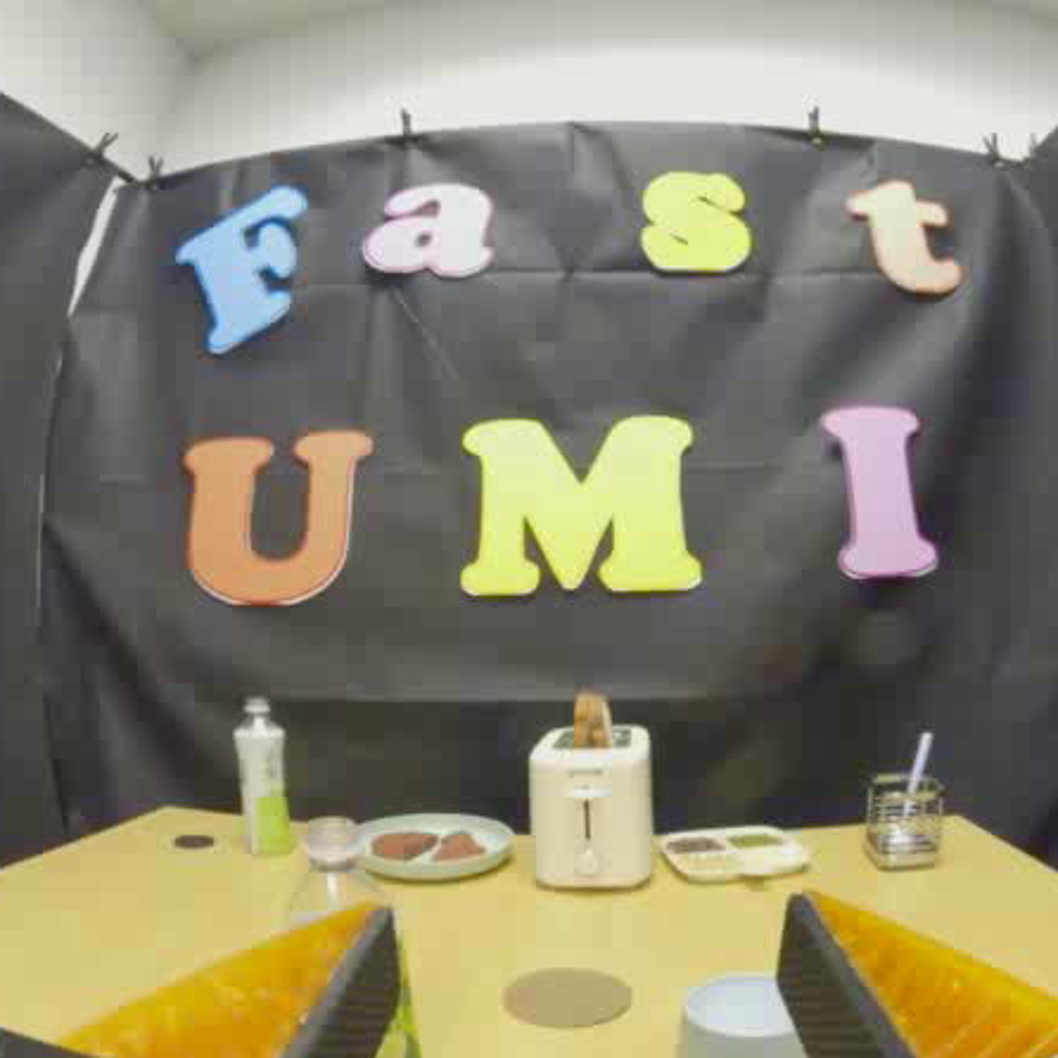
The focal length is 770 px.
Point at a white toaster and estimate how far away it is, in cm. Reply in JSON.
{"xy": [591, 807], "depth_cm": 75.6}
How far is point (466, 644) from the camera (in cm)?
109.3
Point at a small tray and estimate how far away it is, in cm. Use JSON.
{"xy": [734, 852], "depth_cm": 83.3}
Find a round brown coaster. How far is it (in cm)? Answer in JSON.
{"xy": [568, 997], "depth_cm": 50.2}
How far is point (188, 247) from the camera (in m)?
1.147
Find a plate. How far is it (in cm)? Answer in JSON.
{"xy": [437, 845], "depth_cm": 86.8}
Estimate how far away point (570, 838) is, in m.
0.757
